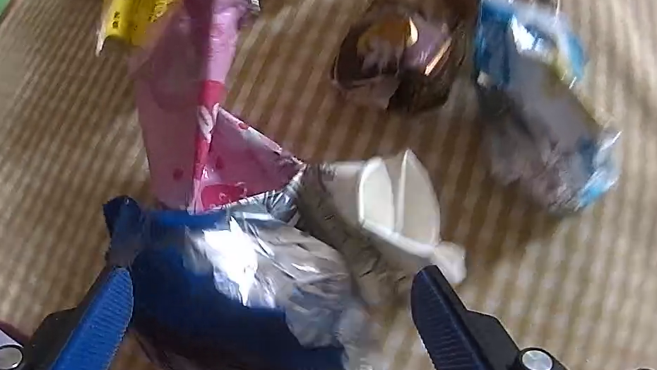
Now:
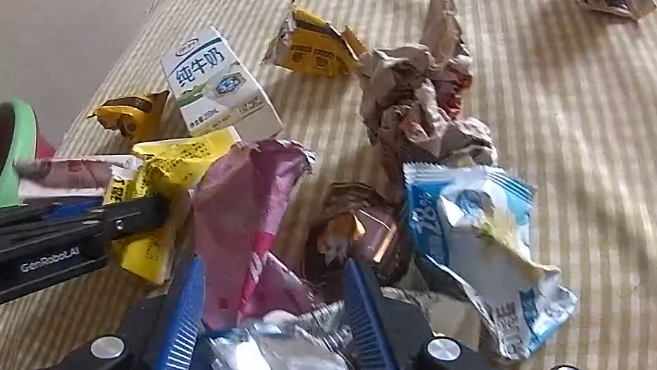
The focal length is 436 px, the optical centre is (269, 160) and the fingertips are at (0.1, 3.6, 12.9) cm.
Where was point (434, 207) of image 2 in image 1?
[502, 28]
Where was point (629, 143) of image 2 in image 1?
out of view
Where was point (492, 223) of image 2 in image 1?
[557, 64]
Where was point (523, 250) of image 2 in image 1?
[588, 98]
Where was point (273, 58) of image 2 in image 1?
out of view
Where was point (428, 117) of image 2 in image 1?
out of view
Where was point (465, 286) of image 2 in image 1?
[522, 113]
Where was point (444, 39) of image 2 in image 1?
out of view
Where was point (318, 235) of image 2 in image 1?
[359, 36]
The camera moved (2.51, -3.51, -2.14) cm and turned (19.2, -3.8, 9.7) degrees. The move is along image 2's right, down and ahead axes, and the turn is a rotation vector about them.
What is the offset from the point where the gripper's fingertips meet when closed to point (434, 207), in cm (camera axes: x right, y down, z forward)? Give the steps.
Match in image 1: (502, 28)
Lens distortion: too large to triangulate
Depth: about 16.9 cm
Right of the camera: about 6.8 cm
Down from the camera: about 1.9 cm
From the fingertips = (right, down, depth) - fingertips = (6.8, 1.9, 16.9) - (0.1, 3.6, 12.9) = (6.7, -1.7, 4.0) cm
Between the fingers? no
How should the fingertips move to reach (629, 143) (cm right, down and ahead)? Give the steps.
Match in image 1: out of view, so can't triangulate
Depth: about 17.4 cm
Right of the camera: about 19.2 cm
Down from the camera: about -0.9 cm
From the fingertips = (right, down, depth) - fingertips = (19.2, -0.9, 17.4) - (0.1, 3.6, 12.9) = (19.1, -4.5, 4.5) cm
Between the fingers? no
